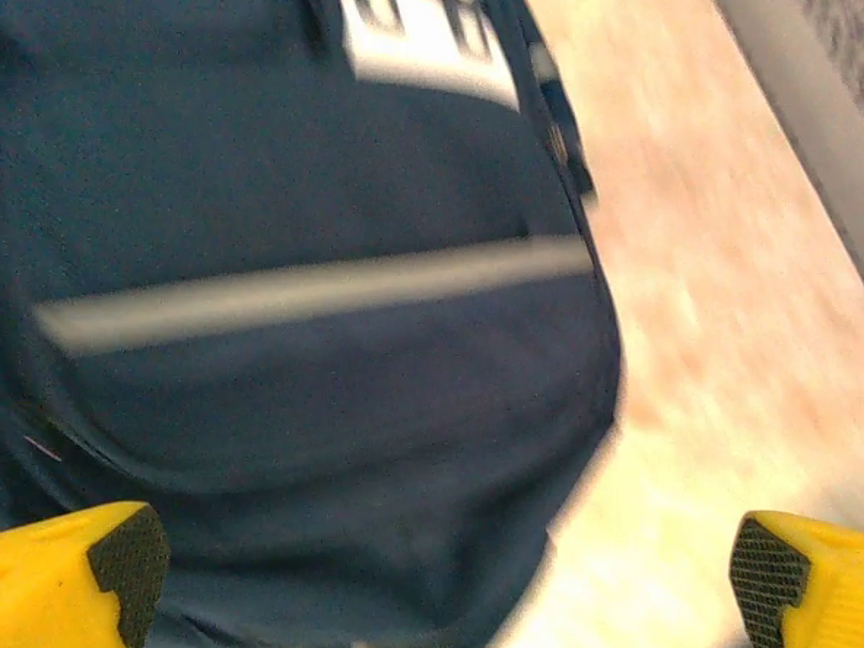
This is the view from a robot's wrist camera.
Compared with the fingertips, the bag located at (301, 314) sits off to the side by 5.0 cm to the left.
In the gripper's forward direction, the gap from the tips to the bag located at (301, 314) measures 11.0 cm.
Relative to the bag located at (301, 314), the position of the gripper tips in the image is lower.
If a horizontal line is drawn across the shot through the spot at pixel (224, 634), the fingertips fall above it.
